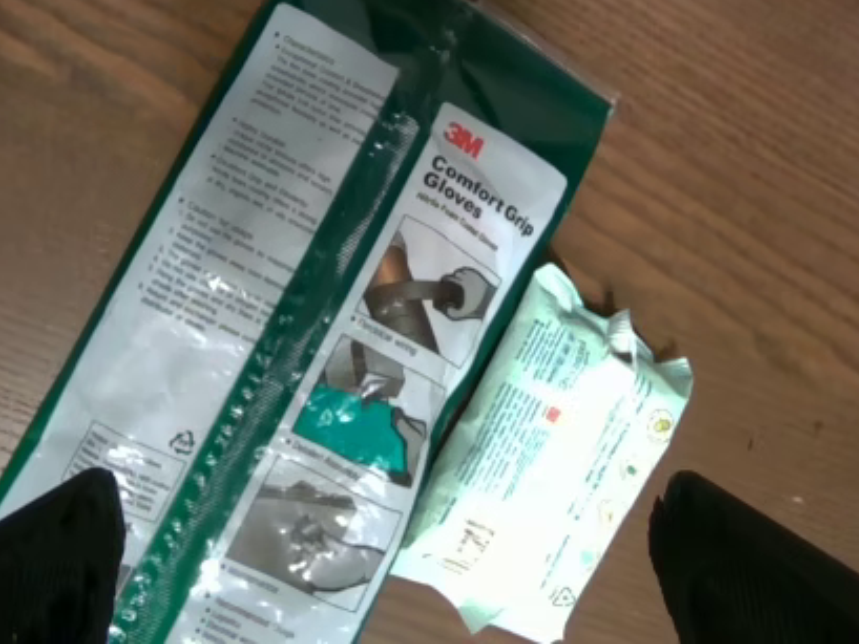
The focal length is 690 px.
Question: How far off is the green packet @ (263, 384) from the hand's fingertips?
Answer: About 14.7 cm from the green packet @ (263, 384).

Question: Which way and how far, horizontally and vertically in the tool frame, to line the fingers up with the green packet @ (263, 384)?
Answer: Move the gripper 4.1 cm to the left and 6.9 cm down.

